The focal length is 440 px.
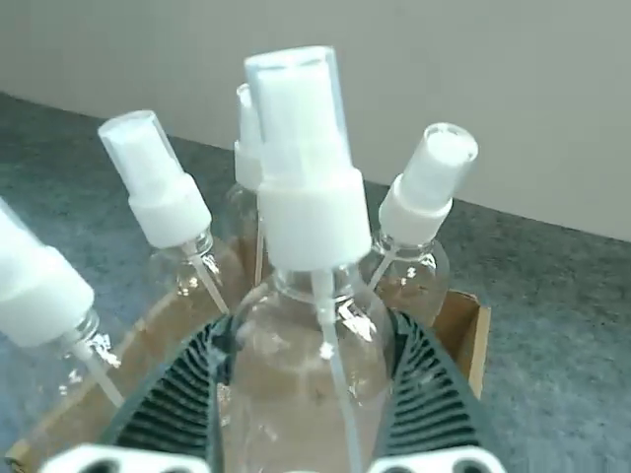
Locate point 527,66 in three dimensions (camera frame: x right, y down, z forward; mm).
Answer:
(140, -119, 311)

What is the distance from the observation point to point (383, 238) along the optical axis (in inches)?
6.78

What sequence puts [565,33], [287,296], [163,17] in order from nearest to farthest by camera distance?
[287,296], [565,33], [163,17]

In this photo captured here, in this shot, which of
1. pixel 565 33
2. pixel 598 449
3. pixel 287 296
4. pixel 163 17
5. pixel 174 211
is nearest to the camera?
pixel 287 296

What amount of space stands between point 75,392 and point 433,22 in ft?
1.02

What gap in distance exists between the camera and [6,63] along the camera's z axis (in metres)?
0.50

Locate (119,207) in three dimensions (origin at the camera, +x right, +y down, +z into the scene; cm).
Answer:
(-16.6, -2.4, 35.7)

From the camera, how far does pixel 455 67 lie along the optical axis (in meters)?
0.33

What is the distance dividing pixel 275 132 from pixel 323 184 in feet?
0.04

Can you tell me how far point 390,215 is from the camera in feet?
0.53

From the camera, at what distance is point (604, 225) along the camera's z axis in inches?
13.81

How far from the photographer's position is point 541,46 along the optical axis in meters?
0.30

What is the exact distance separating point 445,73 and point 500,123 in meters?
0.06

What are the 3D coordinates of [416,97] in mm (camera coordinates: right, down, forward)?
(71, -111, 352)

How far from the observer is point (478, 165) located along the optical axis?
363 millimetres

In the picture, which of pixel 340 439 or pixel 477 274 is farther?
pixel 477 274

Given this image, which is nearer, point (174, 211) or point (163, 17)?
point (174, 211)

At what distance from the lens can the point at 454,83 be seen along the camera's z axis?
1.100 feet

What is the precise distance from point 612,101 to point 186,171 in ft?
1.12

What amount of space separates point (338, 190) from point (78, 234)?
0.991ft

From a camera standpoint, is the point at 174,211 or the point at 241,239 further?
the point at 241,239

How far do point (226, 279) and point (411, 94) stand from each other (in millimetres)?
242

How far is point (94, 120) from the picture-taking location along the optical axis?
1.597ft
